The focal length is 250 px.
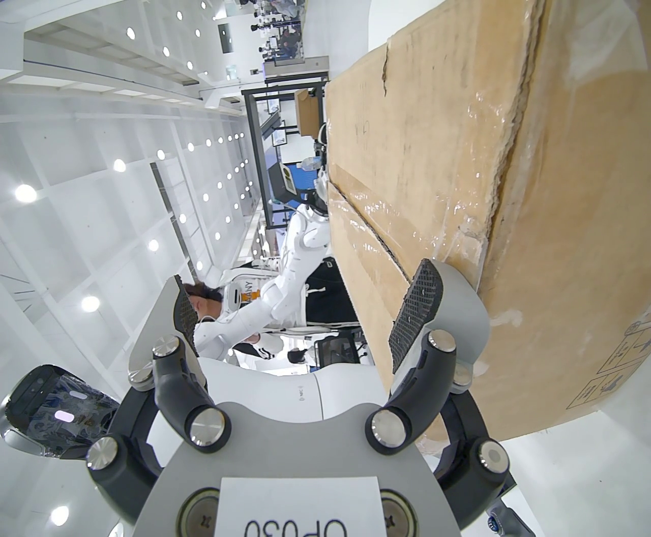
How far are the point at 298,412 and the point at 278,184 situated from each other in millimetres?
449

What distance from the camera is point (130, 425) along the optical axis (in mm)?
74

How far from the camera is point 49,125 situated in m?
2.95

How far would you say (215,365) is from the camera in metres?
0.58

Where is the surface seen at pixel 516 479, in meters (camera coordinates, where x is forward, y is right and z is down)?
(0.240, 0.237, 0.253)

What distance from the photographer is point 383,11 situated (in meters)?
0.41

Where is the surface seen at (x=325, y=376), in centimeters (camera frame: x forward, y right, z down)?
(55.8, 3.0, 27.3)

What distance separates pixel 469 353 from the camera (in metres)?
0.08

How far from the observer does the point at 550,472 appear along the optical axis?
194 millimetres

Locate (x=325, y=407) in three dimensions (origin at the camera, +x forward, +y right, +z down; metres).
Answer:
(0.484, 0.027, 0.302)

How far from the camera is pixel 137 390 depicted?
8.0 centimetres

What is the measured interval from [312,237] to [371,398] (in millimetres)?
361

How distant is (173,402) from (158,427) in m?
0.53

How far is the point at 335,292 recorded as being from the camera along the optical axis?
121.0cm

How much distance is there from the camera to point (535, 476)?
21.3cm
